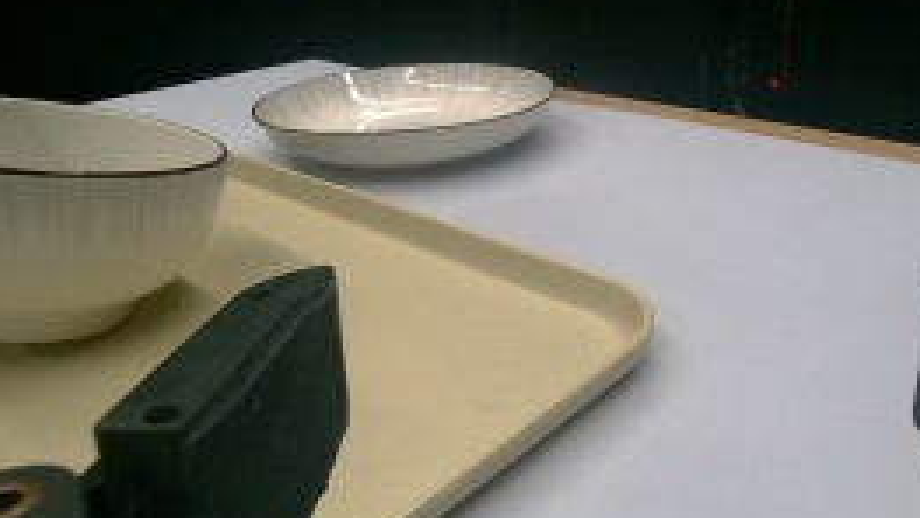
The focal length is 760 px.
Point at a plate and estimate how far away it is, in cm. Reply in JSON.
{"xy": [404, 110], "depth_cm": 51.2}
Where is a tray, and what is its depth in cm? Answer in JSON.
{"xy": [435, 313], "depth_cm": 26.8}
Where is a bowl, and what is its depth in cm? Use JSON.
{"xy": [15, 236], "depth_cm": 21.7}
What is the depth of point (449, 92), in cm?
51.9
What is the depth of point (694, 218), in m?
0.344
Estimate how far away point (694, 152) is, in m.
0.430
